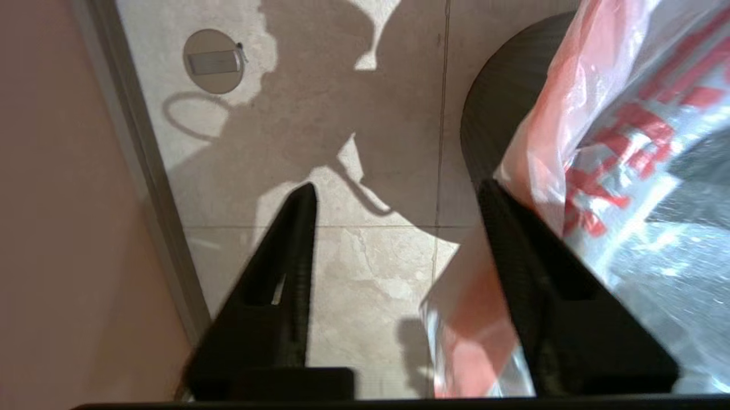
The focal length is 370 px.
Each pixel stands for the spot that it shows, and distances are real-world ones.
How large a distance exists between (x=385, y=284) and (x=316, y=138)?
213 millimetres

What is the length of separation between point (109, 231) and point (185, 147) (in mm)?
128

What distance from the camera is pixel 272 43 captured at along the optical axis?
0.393m

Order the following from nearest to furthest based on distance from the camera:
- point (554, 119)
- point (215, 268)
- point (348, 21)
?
point (554, 119)
point (348, 21)
point (215, 268)

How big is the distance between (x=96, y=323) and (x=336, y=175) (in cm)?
27.0

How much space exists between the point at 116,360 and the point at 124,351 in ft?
0.042

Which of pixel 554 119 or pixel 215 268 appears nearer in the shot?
pixel 554 119

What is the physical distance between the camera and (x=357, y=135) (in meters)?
0.420

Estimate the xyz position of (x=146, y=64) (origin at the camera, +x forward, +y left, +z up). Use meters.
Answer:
(0.405, 0.234, 0.156)

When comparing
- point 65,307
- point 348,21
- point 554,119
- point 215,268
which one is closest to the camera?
point 554,119

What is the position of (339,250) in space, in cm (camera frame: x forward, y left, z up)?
(47.9, 3.0, -5.3)

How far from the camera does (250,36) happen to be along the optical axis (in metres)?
0.392

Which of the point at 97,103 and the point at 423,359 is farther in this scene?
the point at 423,359

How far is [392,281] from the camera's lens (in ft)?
1.630

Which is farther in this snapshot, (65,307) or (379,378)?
(379,378)

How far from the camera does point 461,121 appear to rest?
1.329 feet

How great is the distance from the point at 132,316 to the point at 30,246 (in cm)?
12.9

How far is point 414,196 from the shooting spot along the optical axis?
44.2 cm

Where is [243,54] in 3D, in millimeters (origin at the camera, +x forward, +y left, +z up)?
(398, 127, 164)

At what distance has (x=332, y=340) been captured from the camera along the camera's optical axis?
532 millimetres

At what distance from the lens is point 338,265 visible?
0.490 m

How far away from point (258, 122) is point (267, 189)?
79 mm

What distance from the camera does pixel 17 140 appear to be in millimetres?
275
